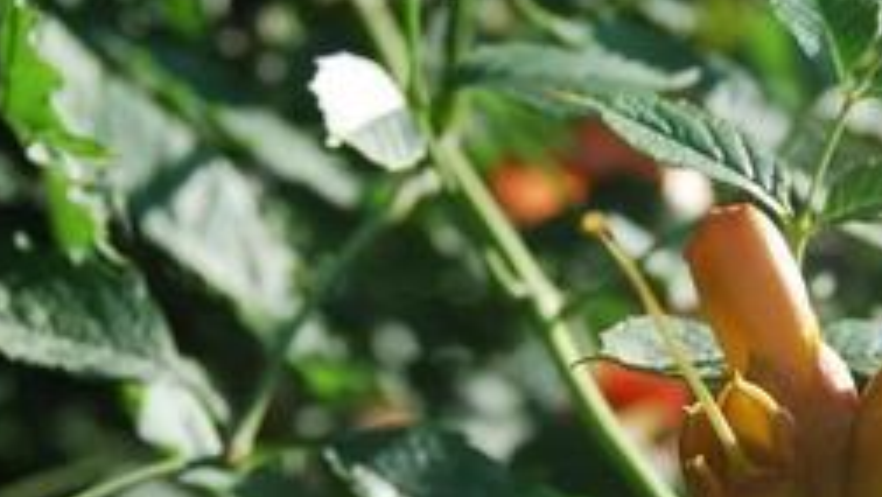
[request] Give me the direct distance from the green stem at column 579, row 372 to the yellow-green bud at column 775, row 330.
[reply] That's roughly 3.5 cm.
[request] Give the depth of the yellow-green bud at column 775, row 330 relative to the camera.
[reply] I'd estimate 33.3 cm.
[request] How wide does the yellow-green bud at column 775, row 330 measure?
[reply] 0.8 cm
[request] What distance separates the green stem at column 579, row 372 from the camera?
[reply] That's 36.3 cm.
